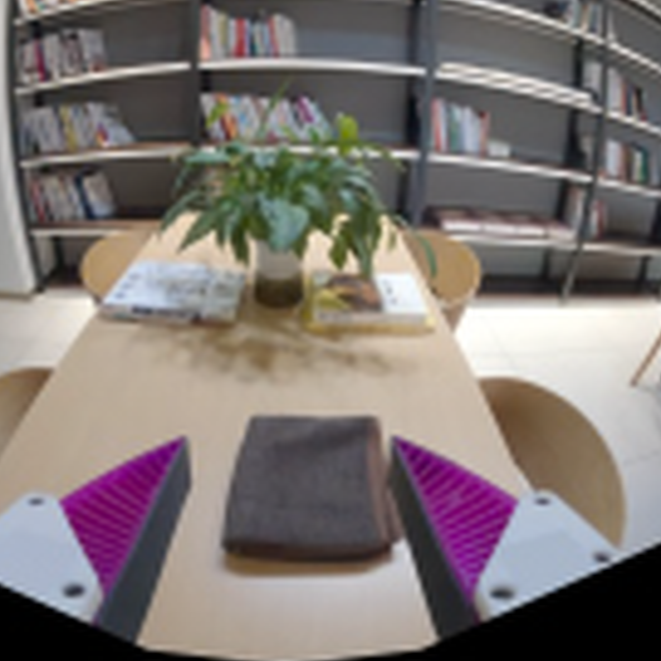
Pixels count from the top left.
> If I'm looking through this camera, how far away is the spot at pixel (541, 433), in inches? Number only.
26.2
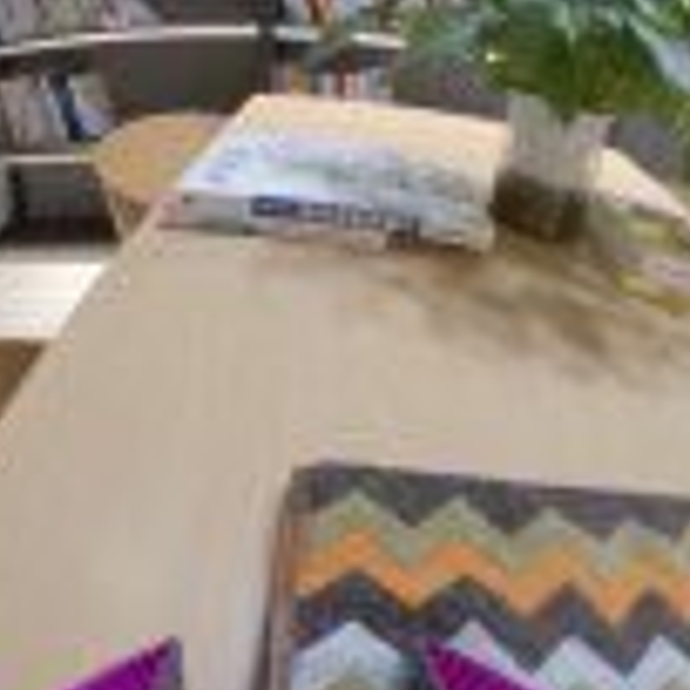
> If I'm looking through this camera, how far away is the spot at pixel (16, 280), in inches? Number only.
73.8
